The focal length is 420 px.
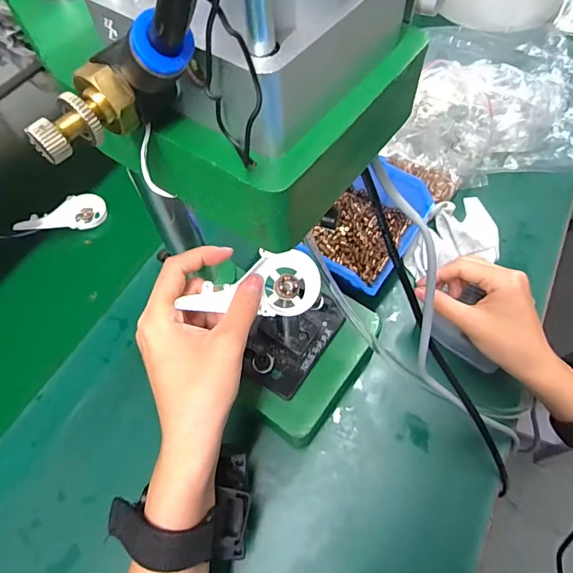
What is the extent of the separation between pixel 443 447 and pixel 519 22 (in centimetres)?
65.2

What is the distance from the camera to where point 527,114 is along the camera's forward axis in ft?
1.55

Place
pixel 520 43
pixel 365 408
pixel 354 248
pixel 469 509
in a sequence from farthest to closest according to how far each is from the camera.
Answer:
pixel 520 43
pixel 354 248
pixel 365 408
pixel 469 509

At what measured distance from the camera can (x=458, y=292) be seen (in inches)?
14.57

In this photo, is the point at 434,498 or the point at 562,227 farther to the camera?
the point at 562,227

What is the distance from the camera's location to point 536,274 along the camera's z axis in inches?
17.10

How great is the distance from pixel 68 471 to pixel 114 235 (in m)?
0.26

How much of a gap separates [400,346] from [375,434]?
8.6cm

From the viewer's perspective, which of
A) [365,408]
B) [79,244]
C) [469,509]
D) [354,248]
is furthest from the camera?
[79,244]

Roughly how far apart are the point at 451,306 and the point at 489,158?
26.4 centimetres

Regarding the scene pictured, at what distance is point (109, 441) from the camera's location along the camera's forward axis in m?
0.37

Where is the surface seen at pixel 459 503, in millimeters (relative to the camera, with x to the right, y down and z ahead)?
(134, 168, 335)

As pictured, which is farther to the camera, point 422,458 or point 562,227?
point 562,227

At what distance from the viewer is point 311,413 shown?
0.34m

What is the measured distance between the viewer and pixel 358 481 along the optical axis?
351mm

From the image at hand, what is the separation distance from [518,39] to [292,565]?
738mm

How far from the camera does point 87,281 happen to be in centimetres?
51.0

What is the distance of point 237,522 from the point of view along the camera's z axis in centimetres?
28.6

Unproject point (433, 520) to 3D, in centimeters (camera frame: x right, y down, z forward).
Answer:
(11.3, 18.0, 33.4)

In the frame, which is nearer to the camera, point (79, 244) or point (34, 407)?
point (34, 407)

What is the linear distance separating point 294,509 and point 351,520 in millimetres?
46

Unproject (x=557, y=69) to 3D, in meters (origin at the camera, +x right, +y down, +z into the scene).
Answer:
(0.377, -0.301, 0.575)

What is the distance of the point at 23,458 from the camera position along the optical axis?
372 mm
